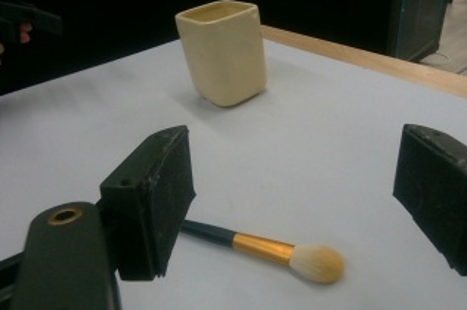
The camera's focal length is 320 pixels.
If a grayscale depth render shows close things white and distant things black, which would be whiter, the gold ferrule or the cup?
A) the cup
B) the gold ferrule
Answer: B
To crop the cup out of the photo while keeping the gold ferrule, which edge should you trim from: top or bottom?
A) bottom
B) top
Answer: B
